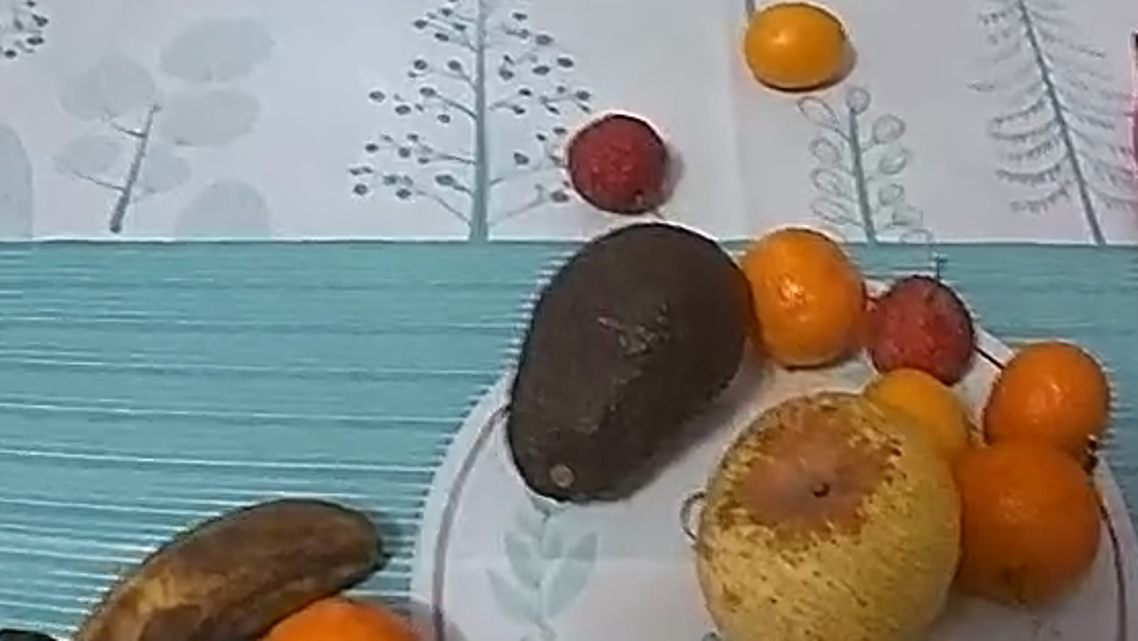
Operator: From the camera's viewpoint, should the yellow pear be moved right or left to close the sideways gap to the dark avocado?
1: left
2: right
Robot: 1: left
Operator: Someone sharing the camera's viewpoint is told to glance toward the yellow pear. With 12 o'clock straight ahead, should they glance nearer 3 o'clock or 9 o'clock?
1: 3 o'clock
2: 9 o'clock
Robot: 1: 3 o'clock
Operator: Once the picture is rotated 180 degrees, which would have the smaller top-origin y pixel value, the yellow pear or the dark avocado?
1: the yellow pear
2: the dark avocado
Robot: 1: the yellow pear
